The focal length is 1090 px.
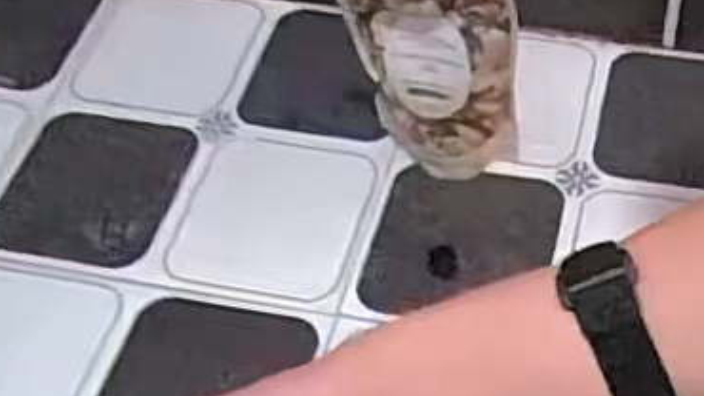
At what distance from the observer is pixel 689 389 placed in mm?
353

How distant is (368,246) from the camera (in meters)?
0.82

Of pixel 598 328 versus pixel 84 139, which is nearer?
pixel 598 328

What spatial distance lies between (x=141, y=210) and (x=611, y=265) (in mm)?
582

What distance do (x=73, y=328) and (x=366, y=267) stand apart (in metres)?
0.21

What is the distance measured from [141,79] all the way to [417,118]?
27.1 cm

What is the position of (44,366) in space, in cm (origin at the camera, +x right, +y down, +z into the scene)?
(-20.9, 11.5, 81.2)

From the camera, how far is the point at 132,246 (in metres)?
0.88

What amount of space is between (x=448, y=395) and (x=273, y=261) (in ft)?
1.55

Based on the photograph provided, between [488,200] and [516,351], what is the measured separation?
18.79 inches

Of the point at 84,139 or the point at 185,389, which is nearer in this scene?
the point at 185,389

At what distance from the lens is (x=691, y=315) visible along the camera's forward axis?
350mm

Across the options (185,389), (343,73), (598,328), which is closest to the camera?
(598,328)

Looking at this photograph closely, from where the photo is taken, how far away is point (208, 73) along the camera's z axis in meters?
0.95

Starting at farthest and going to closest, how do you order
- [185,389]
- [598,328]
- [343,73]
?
[343,73], [185,389], [598,328]

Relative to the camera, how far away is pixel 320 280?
823mm

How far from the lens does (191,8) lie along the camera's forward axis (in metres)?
1.00

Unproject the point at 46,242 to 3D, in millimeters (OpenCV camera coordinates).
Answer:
(-227, 32, 878)

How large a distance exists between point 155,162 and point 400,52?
0.24m

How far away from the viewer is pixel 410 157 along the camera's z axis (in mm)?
865

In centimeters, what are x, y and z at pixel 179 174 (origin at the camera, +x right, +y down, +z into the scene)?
(-13.4, -2.0, 90.2)

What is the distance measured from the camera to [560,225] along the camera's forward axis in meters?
0.82

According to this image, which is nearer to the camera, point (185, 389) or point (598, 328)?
point (598, 328)
